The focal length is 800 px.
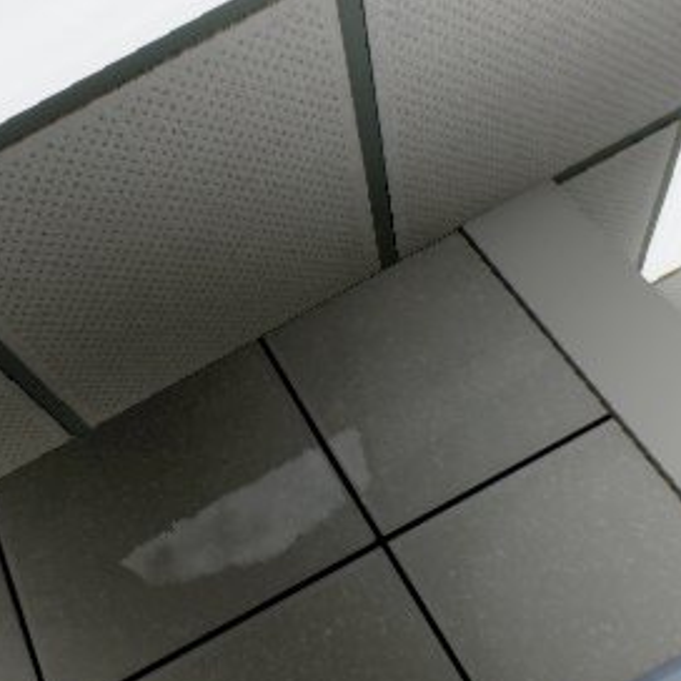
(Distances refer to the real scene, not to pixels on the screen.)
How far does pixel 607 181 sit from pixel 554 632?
1.42 meters

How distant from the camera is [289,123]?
1.75 meters

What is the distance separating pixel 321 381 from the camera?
222 centimetres

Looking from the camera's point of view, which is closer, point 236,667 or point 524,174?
point 236,667

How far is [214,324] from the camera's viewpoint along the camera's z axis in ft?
7.02

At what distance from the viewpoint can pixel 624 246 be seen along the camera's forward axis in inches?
118

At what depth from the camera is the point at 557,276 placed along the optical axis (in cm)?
225

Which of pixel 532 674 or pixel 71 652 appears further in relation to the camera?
pixel 71 652

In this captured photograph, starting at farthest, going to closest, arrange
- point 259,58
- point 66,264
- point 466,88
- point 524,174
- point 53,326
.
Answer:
point 524,174 → point 466,88 → point 53,326 → point 66,264 → point 259,58

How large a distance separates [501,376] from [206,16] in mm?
1166

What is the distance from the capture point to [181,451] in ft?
7.10

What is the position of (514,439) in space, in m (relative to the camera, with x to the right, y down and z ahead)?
(0.43, 0.26, 2.06)

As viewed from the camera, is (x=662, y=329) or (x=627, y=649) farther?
(x=662, y=329)

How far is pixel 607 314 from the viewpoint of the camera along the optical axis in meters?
2.17

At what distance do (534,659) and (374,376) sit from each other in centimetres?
81

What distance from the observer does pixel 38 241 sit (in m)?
1.63

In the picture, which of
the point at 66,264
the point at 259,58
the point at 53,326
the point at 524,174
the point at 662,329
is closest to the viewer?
the point at 259,58

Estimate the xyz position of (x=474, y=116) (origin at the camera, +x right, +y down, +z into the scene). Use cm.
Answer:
(31, -54, 204)

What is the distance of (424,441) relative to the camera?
209 cm

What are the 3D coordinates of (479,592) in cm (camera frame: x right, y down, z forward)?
(32, 60, 188)

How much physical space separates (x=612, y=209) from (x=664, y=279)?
808 mm

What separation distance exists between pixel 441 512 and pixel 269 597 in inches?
18.8

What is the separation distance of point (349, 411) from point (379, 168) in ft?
2.07
